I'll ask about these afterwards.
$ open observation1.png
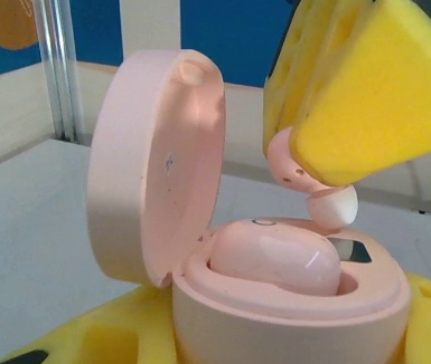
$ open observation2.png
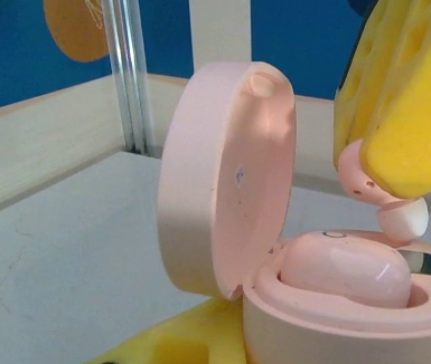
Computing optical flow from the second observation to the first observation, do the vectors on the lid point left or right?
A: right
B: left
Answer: B
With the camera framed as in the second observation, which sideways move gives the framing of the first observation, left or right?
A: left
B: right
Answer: B
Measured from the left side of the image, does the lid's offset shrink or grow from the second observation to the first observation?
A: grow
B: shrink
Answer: B
